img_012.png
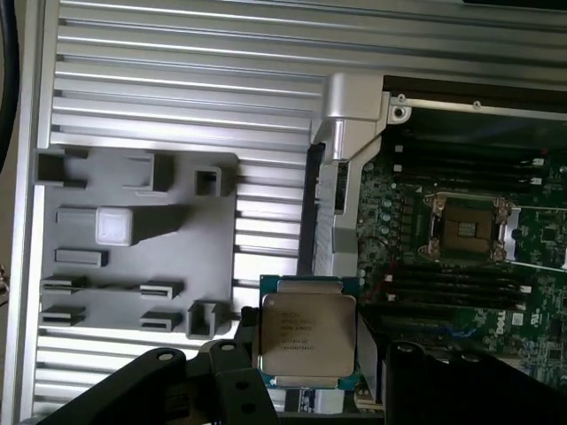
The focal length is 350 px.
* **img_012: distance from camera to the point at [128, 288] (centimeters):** 38.8
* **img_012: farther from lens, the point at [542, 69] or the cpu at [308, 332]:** point at [542, 69]
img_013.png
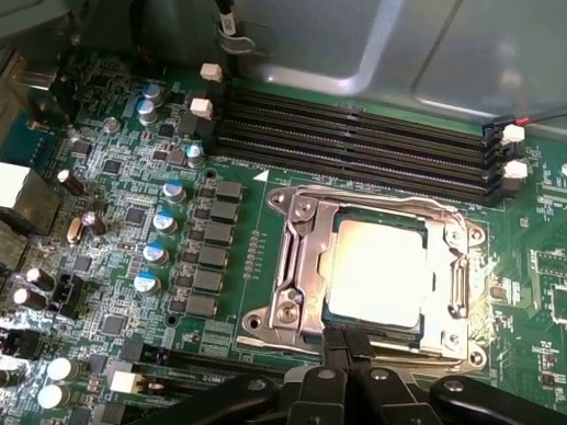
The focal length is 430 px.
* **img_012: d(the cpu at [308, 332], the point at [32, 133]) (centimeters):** 42.1
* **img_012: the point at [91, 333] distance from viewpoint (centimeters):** 40.6
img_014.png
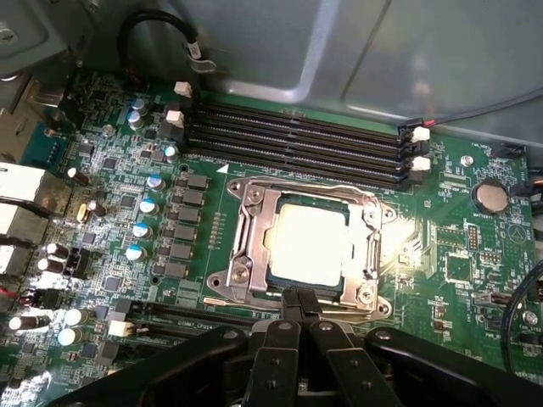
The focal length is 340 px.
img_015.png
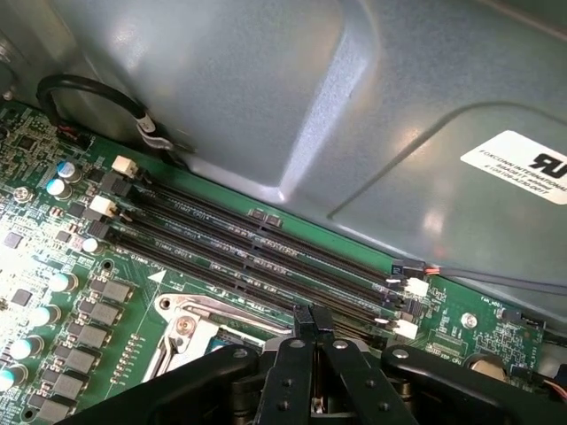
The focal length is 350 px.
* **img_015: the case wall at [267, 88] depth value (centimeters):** 9.6
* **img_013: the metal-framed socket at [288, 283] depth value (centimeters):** 17.6
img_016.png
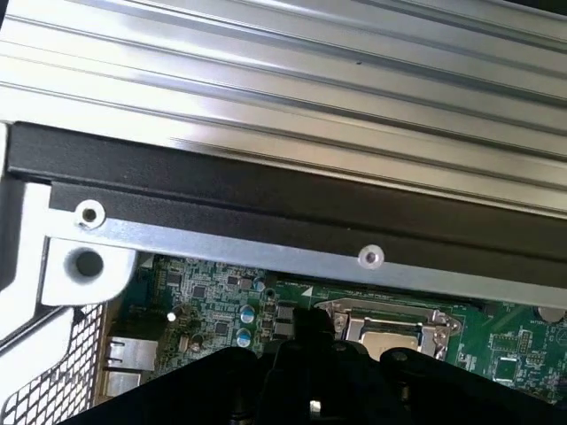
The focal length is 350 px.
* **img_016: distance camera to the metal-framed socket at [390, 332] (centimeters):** 21.9
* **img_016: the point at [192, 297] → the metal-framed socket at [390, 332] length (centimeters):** 12.6
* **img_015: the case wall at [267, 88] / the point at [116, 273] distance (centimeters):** 11.5
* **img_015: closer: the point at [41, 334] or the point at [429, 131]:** point at [429, 131]
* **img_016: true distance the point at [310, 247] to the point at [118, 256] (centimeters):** 3.4
